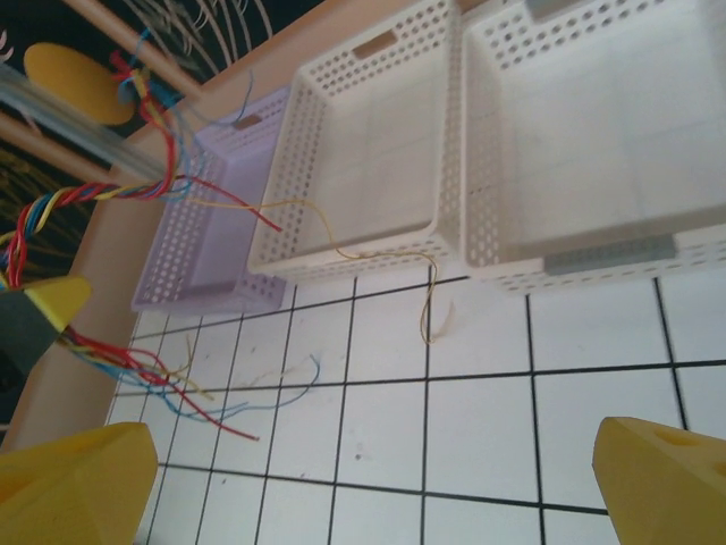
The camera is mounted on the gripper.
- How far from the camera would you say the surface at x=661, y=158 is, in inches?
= 14.9
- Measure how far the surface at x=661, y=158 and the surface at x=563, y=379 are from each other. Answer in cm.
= 20.6
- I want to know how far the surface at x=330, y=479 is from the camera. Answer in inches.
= 17.7
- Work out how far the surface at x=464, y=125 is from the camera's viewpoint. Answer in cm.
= 41.4
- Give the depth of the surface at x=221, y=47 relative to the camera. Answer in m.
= 0.704
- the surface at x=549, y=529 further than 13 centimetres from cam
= Yes.
